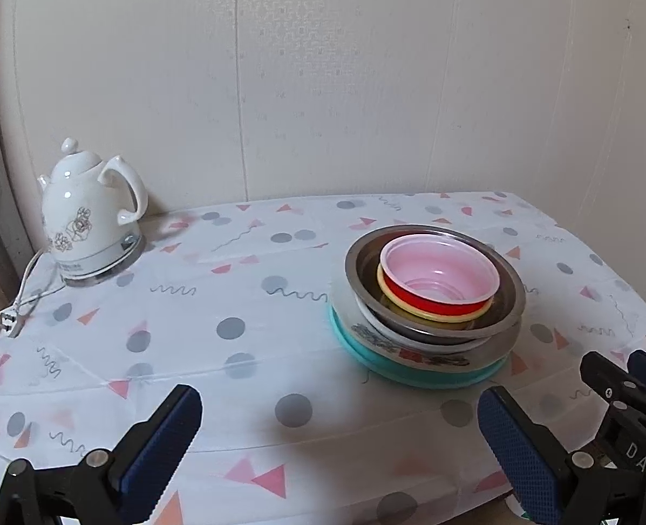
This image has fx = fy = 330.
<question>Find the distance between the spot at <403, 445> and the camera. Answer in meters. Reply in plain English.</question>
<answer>About 0.22 m.</answer>
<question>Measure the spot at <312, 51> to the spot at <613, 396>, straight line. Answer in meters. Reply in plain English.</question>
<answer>Estimated: 0.57 m.</answer>
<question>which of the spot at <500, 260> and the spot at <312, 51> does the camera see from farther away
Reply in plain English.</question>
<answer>The spot at <312, 51> is farther.</answer>
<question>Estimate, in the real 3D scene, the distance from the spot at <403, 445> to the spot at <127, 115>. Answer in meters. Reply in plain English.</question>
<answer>About 0.58 m, straight-line.</answer>
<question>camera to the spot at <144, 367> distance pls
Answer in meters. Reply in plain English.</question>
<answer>Roughly 0.28 m from the viewpoint.</answer>
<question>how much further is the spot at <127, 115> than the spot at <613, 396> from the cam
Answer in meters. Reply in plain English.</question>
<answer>By about 0.33 m.</answer>
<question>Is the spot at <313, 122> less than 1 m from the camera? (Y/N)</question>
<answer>Y</answer>
